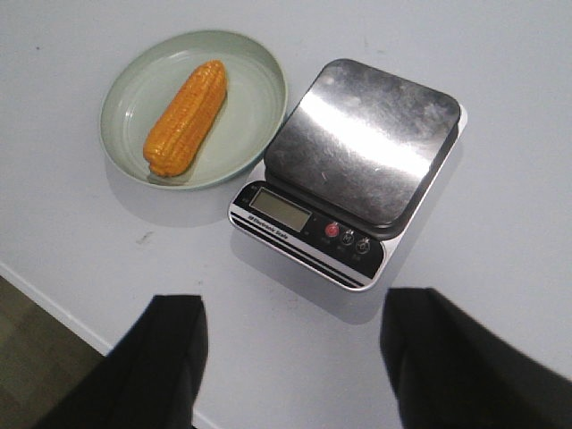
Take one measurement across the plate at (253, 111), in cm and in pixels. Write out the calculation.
True size ≈ 19.5 cm
Endpoints: (102, 109), (284, 109)
Size in the image = 284 − 102 = 182 px
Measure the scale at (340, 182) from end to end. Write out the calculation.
True size ≈ 19.8 cm
Endpoints: (294, 259), (397, 76)
Size in the image = √((397 − 294)² + (259 − 76)²) = 210 px
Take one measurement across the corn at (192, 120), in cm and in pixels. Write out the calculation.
True size ≈ 4.5 cm
Endpoints: (168, 107), (209, 129)
Size in the image = √((209 − 168)² + (129 − 107)²) = 47 px
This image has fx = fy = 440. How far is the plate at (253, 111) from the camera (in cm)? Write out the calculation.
Distance = focal length × true size ÷ size in the image = 440 × 19.5 ÷ 182 = 47.1 cm
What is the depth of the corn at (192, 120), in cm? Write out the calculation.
Distance = focal length × true size ÷ size in the image = 440 × 4.5 ÷ 47 = 42.1 cm
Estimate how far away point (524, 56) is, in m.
0.455
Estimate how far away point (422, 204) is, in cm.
39.9
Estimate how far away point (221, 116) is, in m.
0.468
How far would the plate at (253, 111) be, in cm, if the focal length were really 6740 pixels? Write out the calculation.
Distance = focal length × true size ÷ size in the image = 6740 × 19.5 ÷ 182 = 722.1 cm
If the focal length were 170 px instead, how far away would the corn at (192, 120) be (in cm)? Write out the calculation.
Distance = focal length × true size ÷ size in the image = 170 × 4.5 ÷ 47 = 16.3 cm
